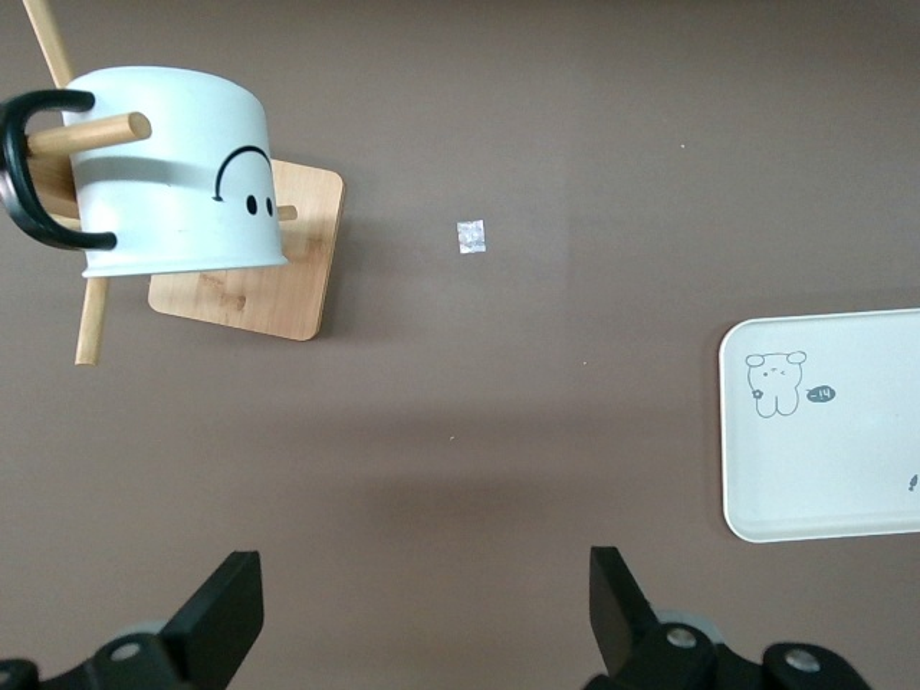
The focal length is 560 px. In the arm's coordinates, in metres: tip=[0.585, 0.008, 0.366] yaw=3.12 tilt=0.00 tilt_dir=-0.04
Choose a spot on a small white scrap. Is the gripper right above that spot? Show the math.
Small white scrap: pixel (469, 239)
Going straight down, the gripper lands at: (456, 382)
Error right in the picture ≈ 0.015 m
Error up in the picture ≈ 0.135 m
Picture right, in the arm's axes = (cos(yaw), sin(yaw)) = (cos(3.12), sin(3.12)) = (-1.000, 0.022)
Picture up, in the arm's axes = (-sin(yaw), cos(yaw)) = (-0.022, -1.000)
Move = error right × picture right + error up × picture up = 0.015 × (-1.000, 0.022) + 0.135 × (-0.022, -1.000) = (-0.018, -0.135) m
Goal = tip + move = (0.585, 0.008) + (-0.018, -0.135) = (0.567, -0.127) m
Distance to move = √((-0.018)² + (-0.135)²) = 0.136 m
Lined up (within 0.02 m)? 0.136 ≥ 0.02, so no
